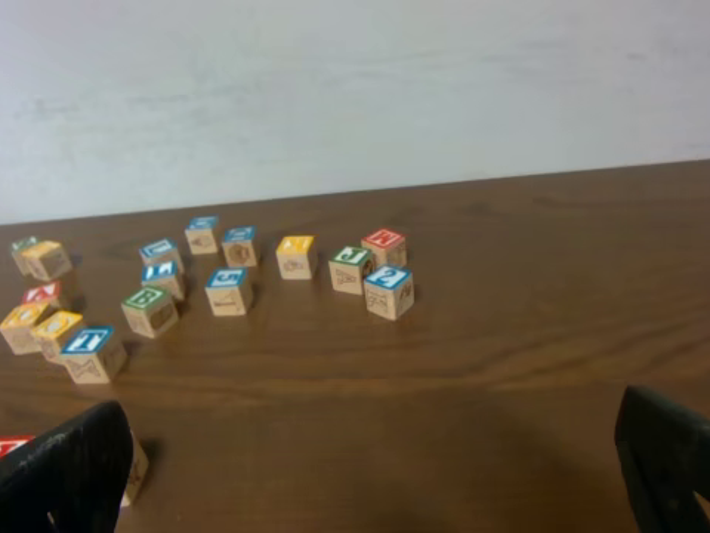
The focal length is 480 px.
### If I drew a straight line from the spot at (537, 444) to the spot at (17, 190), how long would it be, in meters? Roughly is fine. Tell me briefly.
The distance from the spot at (537, 444) to the spot at (17, 190) is 0.70 m.

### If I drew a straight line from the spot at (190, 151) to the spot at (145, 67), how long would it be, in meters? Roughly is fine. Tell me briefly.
The distance from the spot at (190, 151) to the spot at (145, 67) is 0.11 m.

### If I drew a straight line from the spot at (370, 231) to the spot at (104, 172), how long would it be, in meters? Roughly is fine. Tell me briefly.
The distance from the spot at (370, 231) to the spot at (104, 172) is 0.37 m.

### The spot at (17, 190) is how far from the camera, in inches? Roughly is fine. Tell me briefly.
Seen from the camera, the spot at (17, 190) lies at a depth of 25 in.

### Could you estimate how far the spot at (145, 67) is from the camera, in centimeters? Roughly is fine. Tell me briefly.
The camera sees the spot at (145, 67) at a depth of 55 cm.

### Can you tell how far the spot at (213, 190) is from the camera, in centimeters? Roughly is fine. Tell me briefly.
The range from the camera to the spot at (213, 190) is 63 cm.

